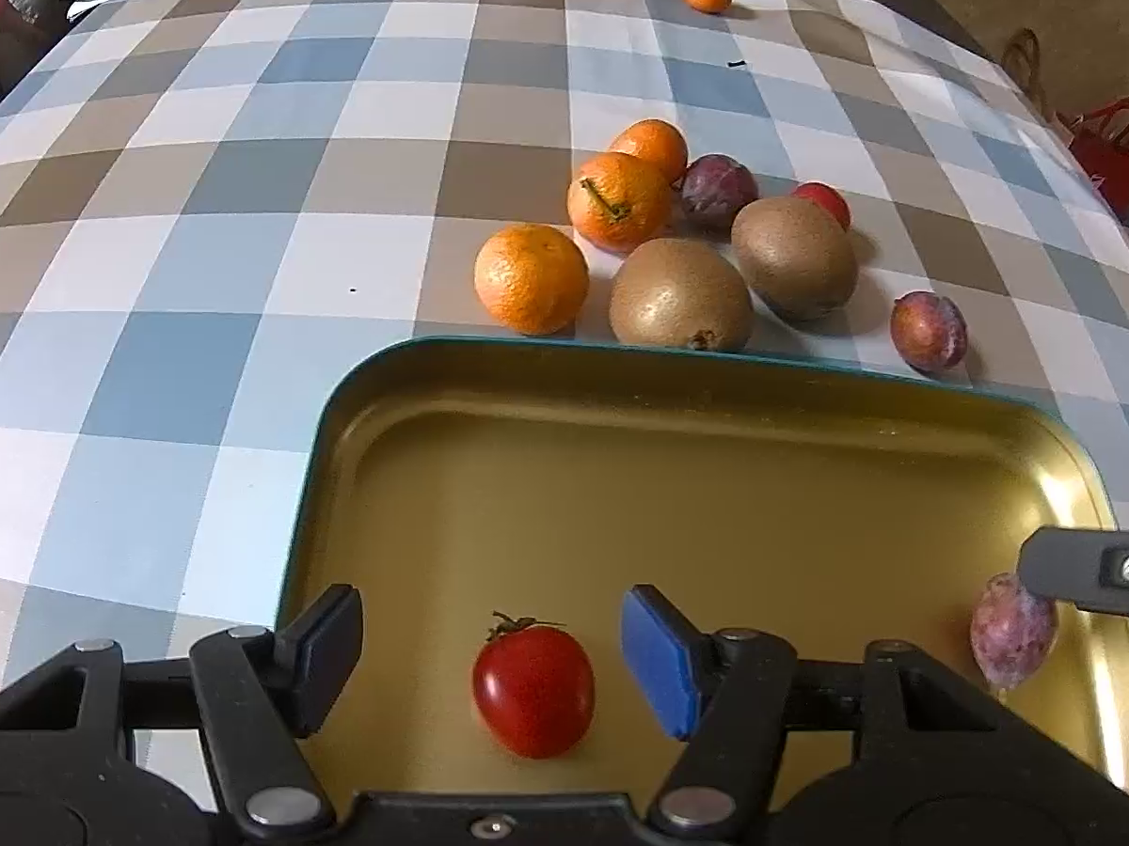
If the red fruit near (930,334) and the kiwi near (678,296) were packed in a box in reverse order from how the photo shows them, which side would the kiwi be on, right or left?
right

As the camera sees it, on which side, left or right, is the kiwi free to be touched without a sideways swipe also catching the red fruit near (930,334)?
left

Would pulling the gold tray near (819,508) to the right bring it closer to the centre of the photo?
no

